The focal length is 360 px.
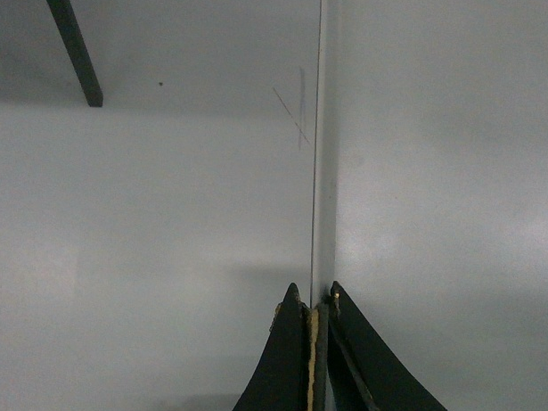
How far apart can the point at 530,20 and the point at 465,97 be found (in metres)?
0.045

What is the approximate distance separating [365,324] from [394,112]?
7.3 cm

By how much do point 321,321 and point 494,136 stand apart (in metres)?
0.087

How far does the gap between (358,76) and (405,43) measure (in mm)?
22

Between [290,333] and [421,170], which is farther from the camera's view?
[421,170]

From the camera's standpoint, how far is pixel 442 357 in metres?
0.102

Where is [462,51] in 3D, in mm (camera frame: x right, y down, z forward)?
(67, -55, 128)

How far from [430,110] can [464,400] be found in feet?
0.297

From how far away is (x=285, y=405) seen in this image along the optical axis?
0.060 meters

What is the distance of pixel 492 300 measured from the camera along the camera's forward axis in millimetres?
107

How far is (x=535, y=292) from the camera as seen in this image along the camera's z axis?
11.0 centimetres

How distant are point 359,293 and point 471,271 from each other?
0.117ft

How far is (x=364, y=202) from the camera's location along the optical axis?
0.369 ft

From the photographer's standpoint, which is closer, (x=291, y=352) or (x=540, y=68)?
(x=291, y=352)

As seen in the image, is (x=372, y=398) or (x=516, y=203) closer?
(x=372, y=398)

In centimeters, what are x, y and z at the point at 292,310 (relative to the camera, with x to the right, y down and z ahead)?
(0.4, 2.4, 8.2)

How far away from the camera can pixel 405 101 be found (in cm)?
12.1

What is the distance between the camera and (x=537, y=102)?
12.6cm

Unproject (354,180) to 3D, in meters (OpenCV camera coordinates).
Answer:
(0.026, -0.008, 0.114)

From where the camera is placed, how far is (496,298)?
107 millimetres

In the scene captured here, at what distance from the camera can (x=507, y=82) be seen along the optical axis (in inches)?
4.94
